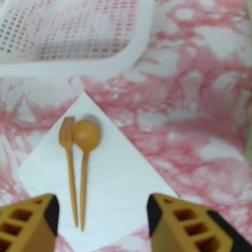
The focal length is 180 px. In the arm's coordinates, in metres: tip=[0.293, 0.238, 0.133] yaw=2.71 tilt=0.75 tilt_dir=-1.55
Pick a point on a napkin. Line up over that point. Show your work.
Napkin: pixel (113, 180)
Where the gripper would land: (145, 174)
Gap right in the image: about -0.043 m
Gap up in the image: about -0.010 m
Image right, in the arm's axes = (cos(yaw), sin(yaw)) = (cos(2.71), sin(2.71)) = (-0.908, 0.418)
Image up, in the arm's axes = (-sin(yaw), cos(yaw)) = (-0.418, -0.908)
Move = gap right * image right + gap up * image up = -0.043 * (-0.908, 0.418) + (-0.010) * (-0.418, -0.908) = (0.043, -0.009) m
New position = tip + move = (0.293, 0.238) + (0.043, -0.009) = (0.336, 0.229) m
Length of the move = sqrt(0.043^2 + (-0.009)^2) = 0.044 m
Already lined up (within 0.02 m)? 0.044 >= 0.02, so no
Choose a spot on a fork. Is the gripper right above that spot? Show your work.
Fork: pixel (70, 159)
Where the gripper would land: (145, 174)
Gap right in the image: about -0.105 m
Gap up in the image: about 0.019 m
Image right, in the arm's axes = (cos(yaw), sin(yaw)) = (cos(2.71), sin(2.71)) = (-0.908, 0.418)
Image up, in the arm's axes = (-sin(yaw), cos(yaw)) = (-0.418, -0.908)
Move = gap right * image right + gap up * image up = -0.105 * (-0.908, 0.418) + 0.019 * (-0.418, -0.908) = (0.087, -0.061) m
New position = tip + move = (0.293, 0.238) + (0.087, -0.061) = (0.380, 0.177) m
Length of the move = sqrt(0.087^2 + (-0.061)^2) = 0.106 m
Lined up (within 0.02 m)? 0.106 >= 0.02, so no
